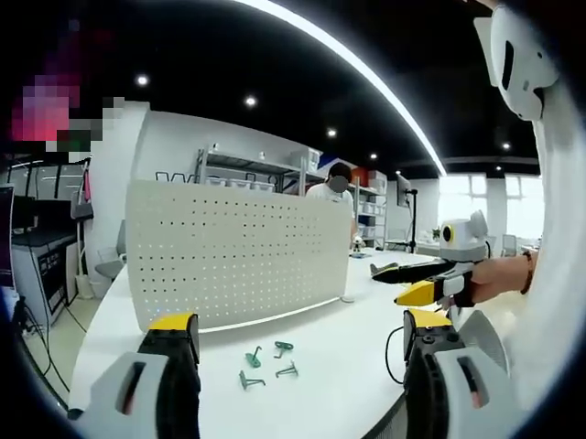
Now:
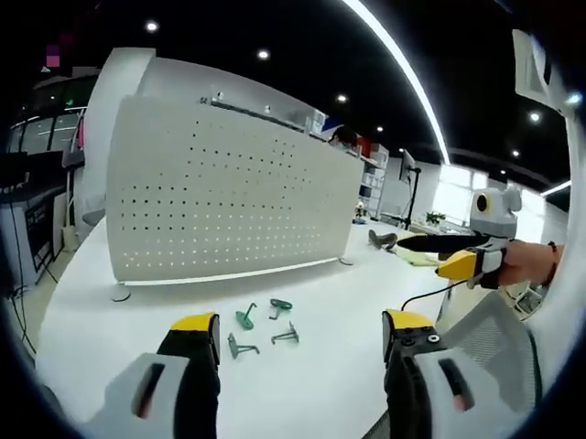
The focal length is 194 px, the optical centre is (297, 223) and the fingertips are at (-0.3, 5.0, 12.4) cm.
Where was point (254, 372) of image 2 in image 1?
[262, 403]
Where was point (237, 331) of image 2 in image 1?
[247, 368]
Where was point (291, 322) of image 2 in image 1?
[292, 359]
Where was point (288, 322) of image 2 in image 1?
[290, 359]
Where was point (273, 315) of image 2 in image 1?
[277, 354]
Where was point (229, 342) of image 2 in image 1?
[240, 377]
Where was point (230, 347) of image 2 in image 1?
[241, 381]
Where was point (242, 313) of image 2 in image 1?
[251, 354]
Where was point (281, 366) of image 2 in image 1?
[285, 397]
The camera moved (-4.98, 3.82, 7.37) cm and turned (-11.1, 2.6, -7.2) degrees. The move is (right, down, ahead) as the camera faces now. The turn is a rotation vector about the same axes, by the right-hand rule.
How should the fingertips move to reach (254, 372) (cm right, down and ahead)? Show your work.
In image 1: (262, 403)
Lens distortion: too large to triangulate
Estimated depth ≈ 20.3 cm
Right of the camera ≈ -6.0 cm
Down from the camera ≈ 20.5 cm
From the fingertips = (right, down, depth) - fingertips = (-6.0, 20.5, 20.3) - (-0.3, 5.0, 12.4) = (-5.7, 15.5, 7.9) cm
Between the fingers? no
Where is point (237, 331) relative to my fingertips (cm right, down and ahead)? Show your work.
In image 1: (247, 368)
Lens distortion: too large to triangulate
Estimated depth ≈ 27.6 cm
Right of the camera ≈ -10.1 cm
Down from the camera ≈ 18.0 cm
From the fingertips = (right, down, depth) - fingertips = (-10.1, 18.0, 27.6) - (-0.3, 5.0, 12.4) = (-9.8, 13.0, 15.2) cm
Between the fingers? no
